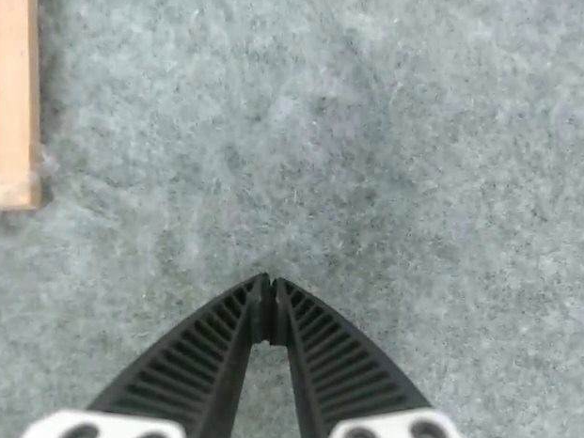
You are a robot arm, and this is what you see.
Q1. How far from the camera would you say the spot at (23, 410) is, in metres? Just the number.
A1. 0.125

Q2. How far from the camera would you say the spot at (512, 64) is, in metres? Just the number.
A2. 0.188

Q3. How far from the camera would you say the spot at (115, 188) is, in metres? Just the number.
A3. 0.141

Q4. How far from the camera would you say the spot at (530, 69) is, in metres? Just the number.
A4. 0.190

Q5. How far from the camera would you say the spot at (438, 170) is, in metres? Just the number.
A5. 0.170

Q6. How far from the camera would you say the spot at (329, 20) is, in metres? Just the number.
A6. 0.170

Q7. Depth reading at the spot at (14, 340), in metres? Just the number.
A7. 0.127

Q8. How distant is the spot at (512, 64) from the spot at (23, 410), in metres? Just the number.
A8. 0.225

